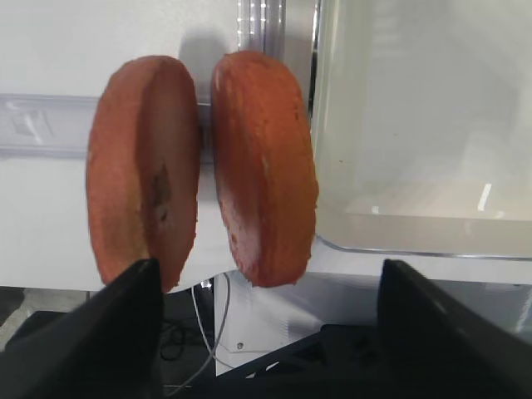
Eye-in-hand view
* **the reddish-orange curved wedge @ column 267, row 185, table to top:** 96 millimeters
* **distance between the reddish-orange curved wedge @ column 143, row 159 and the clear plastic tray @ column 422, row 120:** 146 millimeters
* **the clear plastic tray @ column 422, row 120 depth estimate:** 209 millimeters
